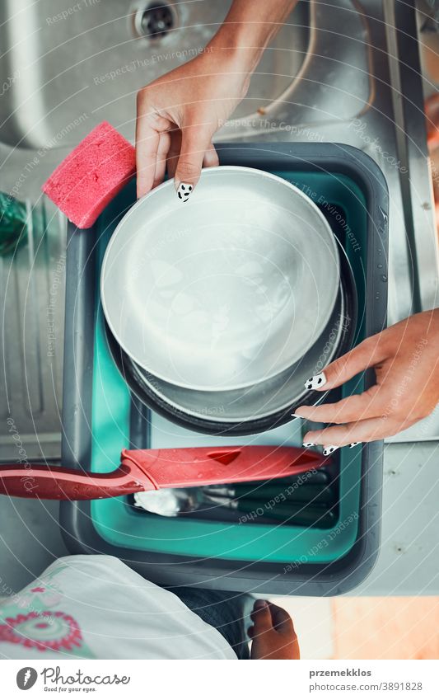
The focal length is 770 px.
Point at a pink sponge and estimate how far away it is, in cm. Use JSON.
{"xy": [91, 175], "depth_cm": 63.7}
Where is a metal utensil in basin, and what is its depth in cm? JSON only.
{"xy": [221, 279], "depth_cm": 68.9}
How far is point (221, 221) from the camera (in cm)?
68.4
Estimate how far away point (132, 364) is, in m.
0.67
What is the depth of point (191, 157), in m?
0.61
